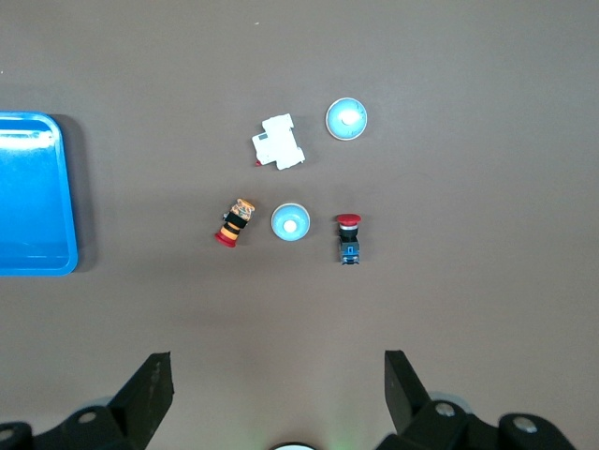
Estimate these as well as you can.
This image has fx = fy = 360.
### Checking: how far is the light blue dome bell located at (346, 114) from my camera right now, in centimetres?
53.5 centimetres

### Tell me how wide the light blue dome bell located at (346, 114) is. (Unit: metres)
0.061 metres

